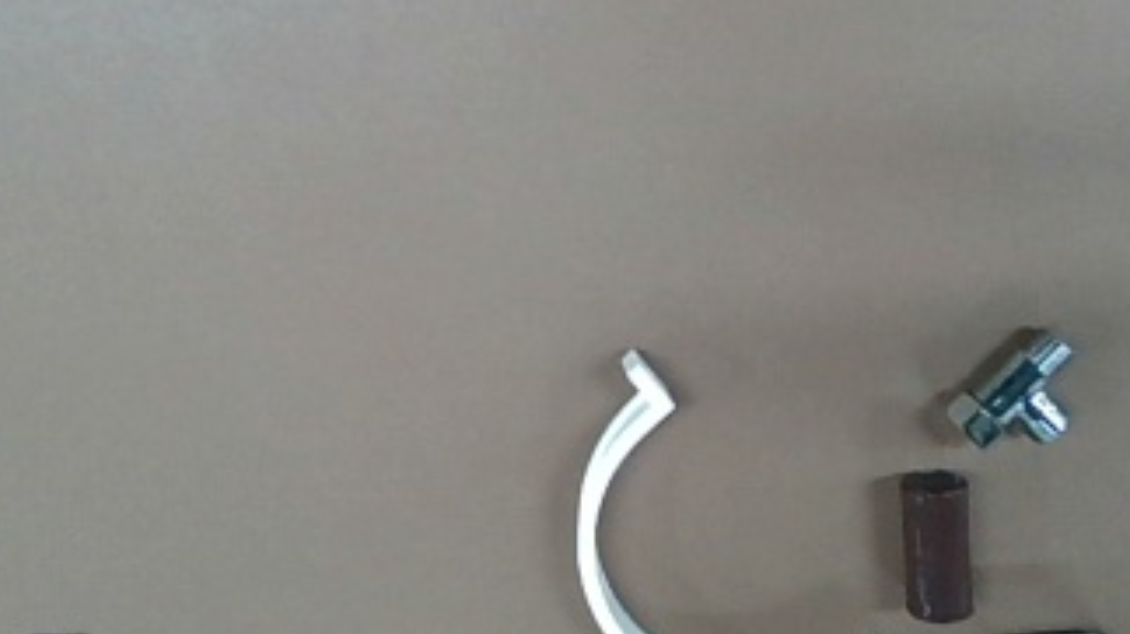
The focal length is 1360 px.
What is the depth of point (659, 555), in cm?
61.8
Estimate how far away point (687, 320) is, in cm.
60.3
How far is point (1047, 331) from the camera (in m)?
0.599
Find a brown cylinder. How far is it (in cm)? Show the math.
Location: (935, 499)
Edge pixels: (933, 470), (939, 621)
Size in the image = sqrt((939 - 933)^2 + (621 - 470)^2) = 151 px
Real size: about 6.7 cm
Distance = focal length * real size / size in the image = 1360 * 6.7 / 151 = 60.3 cm
